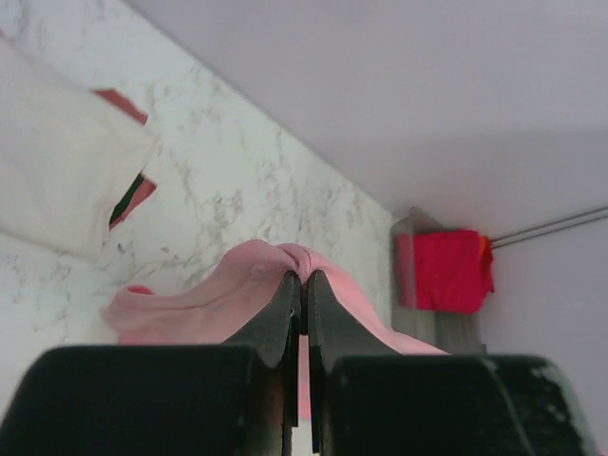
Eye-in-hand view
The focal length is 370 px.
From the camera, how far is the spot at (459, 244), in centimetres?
It's about 101.4 centimetres away.
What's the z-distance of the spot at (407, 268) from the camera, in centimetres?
Roughly 96.0 centimetres from the viewpoint.
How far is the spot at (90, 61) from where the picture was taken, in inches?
22.6 inches from the camera.
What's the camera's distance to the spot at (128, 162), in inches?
Close to 19.8 inches.
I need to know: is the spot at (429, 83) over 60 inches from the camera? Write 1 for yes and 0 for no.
0
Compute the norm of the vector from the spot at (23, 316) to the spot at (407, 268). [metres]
Somewhere around 0.791 metres.
